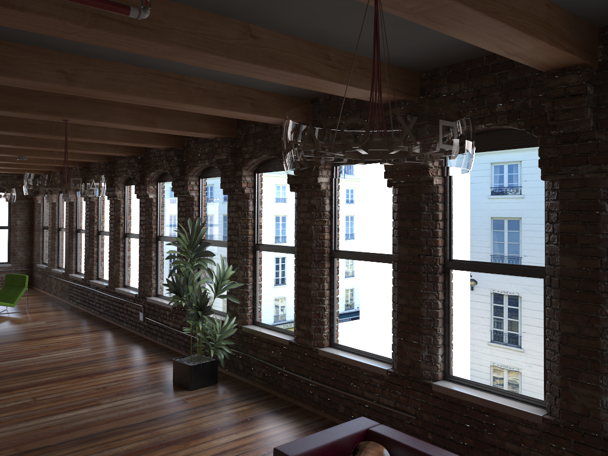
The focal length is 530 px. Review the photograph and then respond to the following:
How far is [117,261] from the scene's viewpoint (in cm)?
1020

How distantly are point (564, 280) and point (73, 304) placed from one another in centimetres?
1113

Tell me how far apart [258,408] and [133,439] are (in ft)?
4.48

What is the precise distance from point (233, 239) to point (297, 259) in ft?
4.42

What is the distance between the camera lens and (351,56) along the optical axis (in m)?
4.09

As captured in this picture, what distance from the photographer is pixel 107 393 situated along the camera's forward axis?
20.3 feet

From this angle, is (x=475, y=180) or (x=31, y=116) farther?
(x=31, y=116)

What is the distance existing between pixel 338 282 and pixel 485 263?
177cm

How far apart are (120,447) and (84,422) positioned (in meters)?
0.80

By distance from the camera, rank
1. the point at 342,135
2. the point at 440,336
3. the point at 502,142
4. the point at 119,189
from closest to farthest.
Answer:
the point at 342,135, the point at 502,142, the point at 440,336, the point at 119,189

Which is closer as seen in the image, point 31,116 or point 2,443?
point 2,443

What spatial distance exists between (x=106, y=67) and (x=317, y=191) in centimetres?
249

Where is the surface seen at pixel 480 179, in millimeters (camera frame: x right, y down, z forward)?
(1487, -208, 4428)

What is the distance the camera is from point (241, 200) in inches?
271

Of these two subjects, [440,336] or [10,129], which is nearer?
[440,336]

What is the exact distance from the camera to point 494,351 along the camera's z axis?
4280 mm

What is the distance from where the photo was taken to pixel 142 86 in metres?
4.52

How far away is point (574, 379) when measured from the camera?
3.64 meters

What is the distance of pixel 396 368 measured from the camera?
15.9 feet

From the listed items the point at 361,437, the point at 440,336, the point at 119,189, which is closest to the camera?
the point at 361,437

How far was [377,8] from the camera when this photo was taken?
225cm

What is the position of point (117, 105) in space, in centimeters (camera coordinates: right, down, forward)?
(-208, -109, 586)

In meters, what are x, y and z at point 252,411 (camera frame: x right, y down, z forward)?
(-0.55, 2.24, 5.67)
